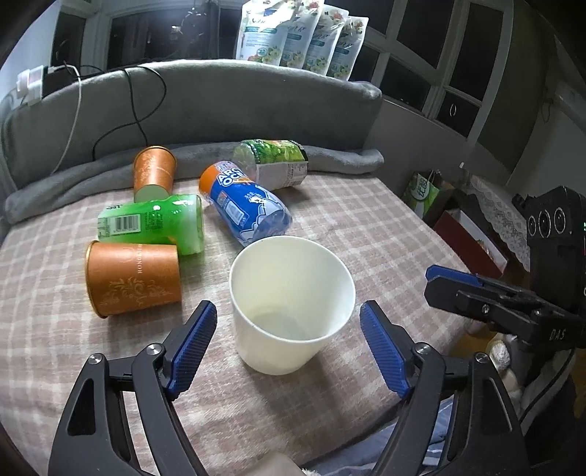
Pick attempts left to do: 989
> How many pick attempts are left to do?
There are 989 pick attempts left to do.
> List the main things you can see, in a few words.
White cup, cans, orange cylinders, robot grippers, checked cover, pouches
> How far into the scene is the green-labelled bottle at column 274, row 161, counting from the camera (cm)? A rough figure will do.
roughly 30 cm
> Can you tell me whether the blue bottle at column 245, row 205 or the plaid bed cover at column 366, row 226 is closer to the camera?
the blue bottle
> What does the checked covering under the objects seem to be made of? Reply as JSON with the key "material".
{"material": "fabric"}
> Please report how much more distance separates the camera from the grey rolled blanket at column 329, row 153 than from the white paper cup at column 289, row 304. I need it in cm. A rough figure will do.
roughly 23 cm
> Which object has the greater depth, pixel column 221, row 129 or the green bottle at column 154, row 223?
pixel column 221, row 129
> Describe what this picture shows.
Black robot grippers with blue tips reach toward a white cup on a checked cover, with cans and orange cylinders lying behind it.
